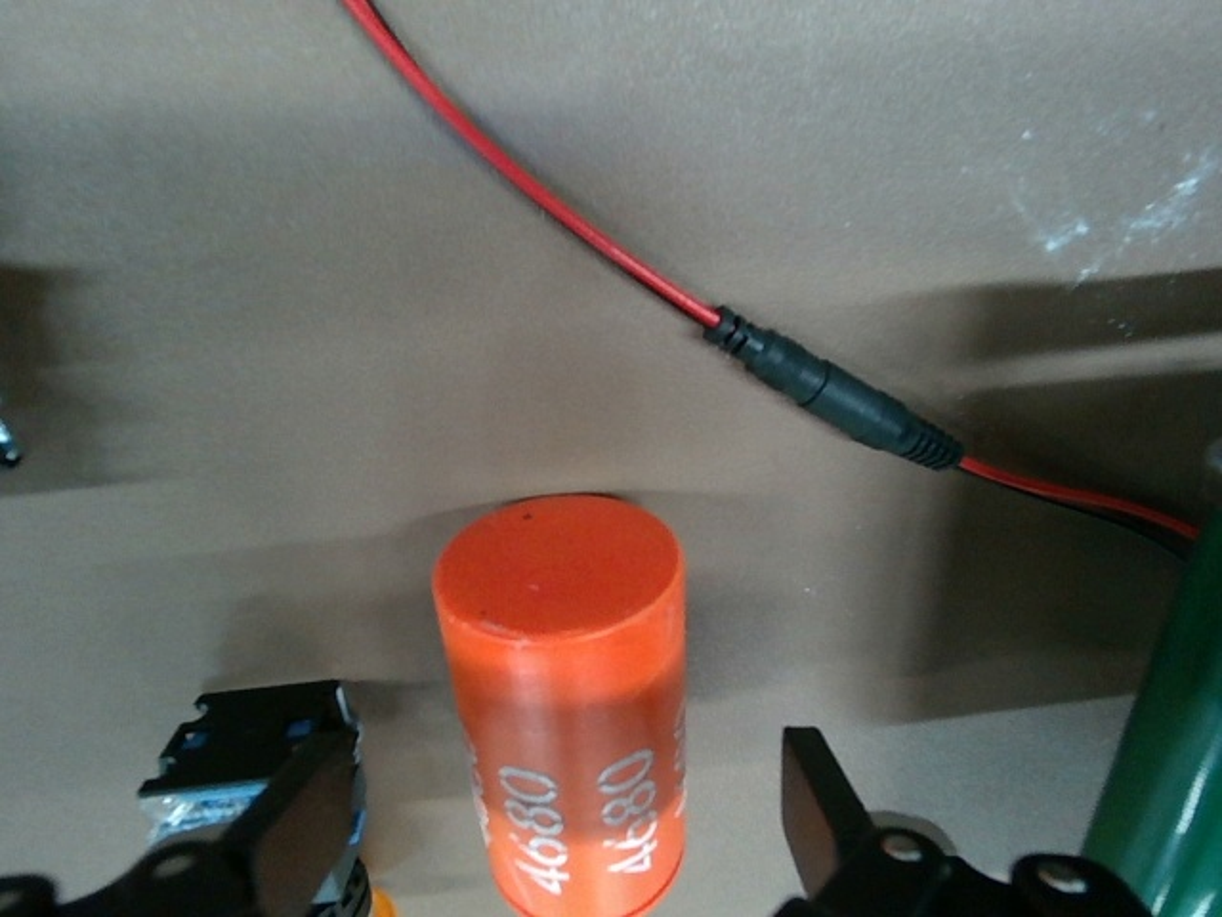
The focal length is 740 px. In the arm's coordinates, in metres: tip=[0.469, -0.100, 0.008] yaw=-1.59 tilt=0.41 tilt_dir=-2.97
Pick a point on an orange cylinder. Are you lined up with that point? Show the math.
Orange cylinder: at (564, 707)
Spot straight below the gripper: (570, 746)
Error right in the picture ≈ 0.000 m
Error up in the picture ≈ 0.039 m
Picture right, in the arm's axes = (cos(yaw), sin(yaw)) = (cos(-1.59), sin(-1.59)) = (-0.019, -1.000)
Picture up, in the arm's axes = (-sin(yaw), cos(yaw)) = (1.000, -0.019)
Move = error right * picture right + error up * picture up = 0.000 * (-0.019, -1.000) + 0.039 * (1.000, -0.019) = (0.039, -0.001) m
Goal = tip + move = (0.469, -0.100) + (0.039, -0.001) = (0.508, -0.101) m
Length of the move = sqrt(0.039^2 + (-0.001)^2) = 0.039 m
Lined up (within 0.02 m)? 0.039 >= 0.02, so no
